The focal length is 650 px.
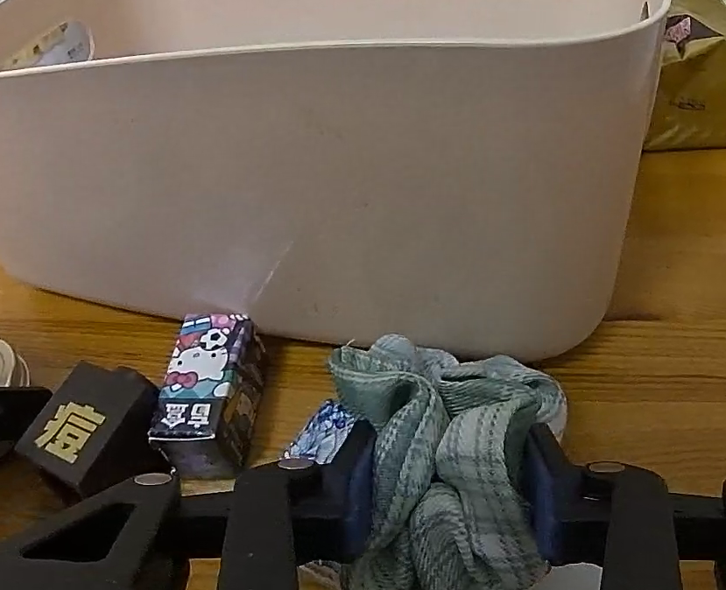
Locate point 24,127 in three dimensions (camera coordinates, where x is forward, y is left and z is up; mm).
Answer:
(186, 110, 52)

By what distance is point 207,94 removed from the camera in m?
0.15

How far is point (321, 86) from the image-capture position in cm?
14.3

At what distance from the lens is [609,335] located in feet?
0.72

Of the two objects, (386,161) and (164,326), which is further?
(164,326)

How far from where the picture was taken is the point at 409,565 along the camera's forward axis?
4.71 inches

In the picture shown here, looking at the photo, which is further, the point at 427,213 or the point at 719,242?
the point at 719,242

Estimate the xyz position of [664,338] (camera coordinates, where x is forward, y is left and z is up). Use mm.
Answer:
(213, -106, -16)

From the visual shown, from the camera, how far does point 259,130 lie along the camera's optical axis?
0.518 feet

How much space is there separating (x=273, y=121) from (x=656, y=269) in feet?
0.54

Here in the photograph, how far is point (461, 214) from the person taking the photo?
162 mm

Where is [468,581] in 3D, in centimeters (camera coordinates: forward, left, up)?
(11.5, -1.9, -5.5)

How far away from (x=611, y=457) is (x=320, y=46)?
143 mm

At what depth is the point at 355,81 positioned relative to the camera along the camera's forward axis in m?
0.14

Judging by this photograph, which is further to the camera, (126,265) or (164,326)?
(164,326)

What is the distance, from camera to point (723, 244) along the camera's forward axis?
243mm

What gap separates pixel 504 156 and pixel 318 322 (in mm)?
94

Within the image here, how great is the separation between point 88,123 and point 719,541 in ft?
0.60

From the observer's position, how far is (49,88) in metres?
0.17

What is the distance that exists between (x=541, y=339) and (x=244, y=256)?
3.74 inches

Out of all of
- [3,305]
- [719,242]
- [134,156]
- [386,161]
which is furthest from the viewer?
[3,305]

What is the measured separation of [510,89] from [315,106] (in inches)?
1.77

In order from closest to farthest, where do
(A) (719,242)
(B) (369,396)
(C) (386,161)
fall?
(B) (369,396), (C) (386,161), (A) (719,242)
